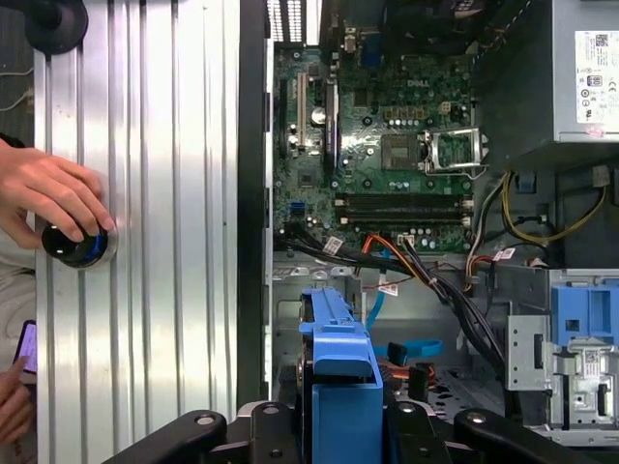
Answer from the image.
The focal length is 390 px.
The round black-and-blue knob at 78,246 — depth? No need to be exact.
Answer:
The z-distance from the camera to the round black-and-blue knob at 78,246 is 43 centimeters.
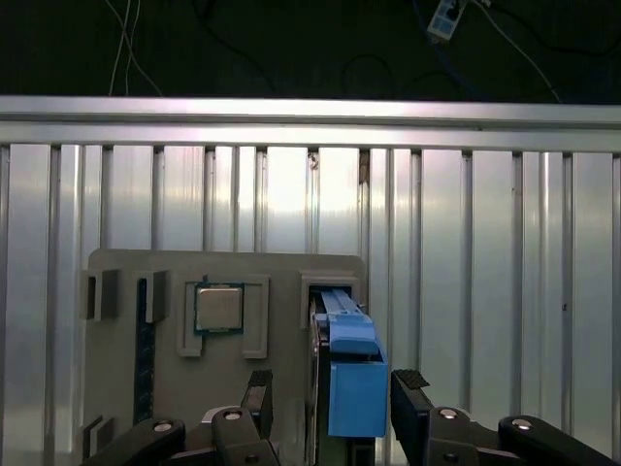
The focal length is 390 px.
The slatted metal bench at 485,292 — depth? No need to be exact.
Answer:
The z-distance from the camera to the slatted metal bench at 485,292 is 30 centimeters.
